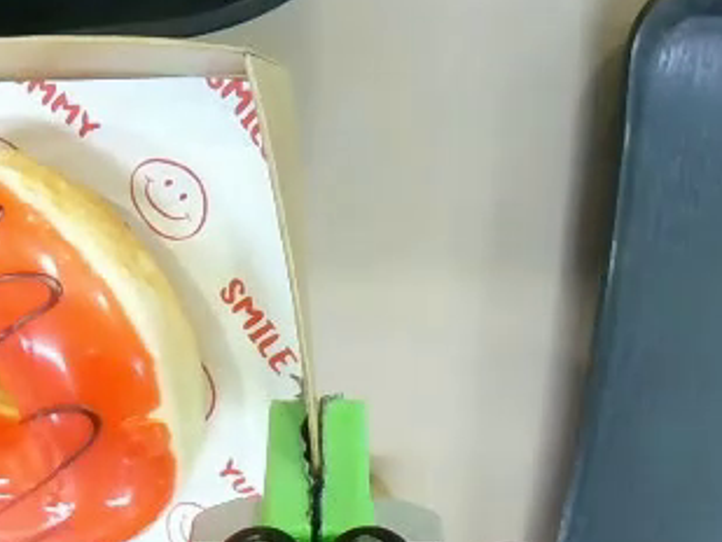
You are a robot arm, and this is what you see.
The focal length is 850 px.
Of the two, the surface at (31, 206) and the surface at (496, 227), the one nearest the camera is the surface at (31, 206).
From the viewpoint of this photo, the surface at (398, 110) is 29.3 cm away.
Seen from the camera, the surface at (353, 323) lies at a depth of 33.3 cm.
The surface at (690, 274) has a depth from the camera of 32.8 cm.
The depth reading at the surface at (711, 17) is 28.1 cm.
